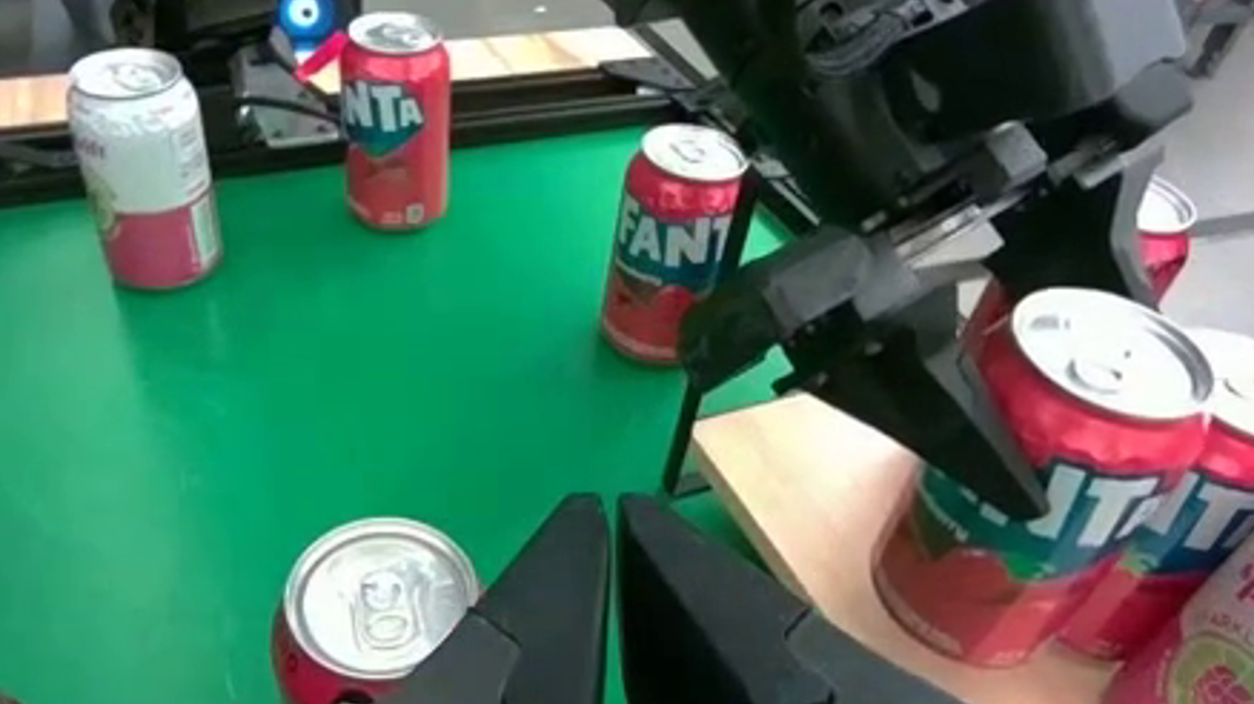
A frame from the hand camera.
If someone said the red Fanta can at (393, 58) is nearer the camera than the Coca-Cola can at (382, 593), would they be right or wrong?
Answer:
wrong
If you ran np.flipud on the photo, which side would the Coca-Cola can at (382, 593) appear on, left or right?
Answer:
left
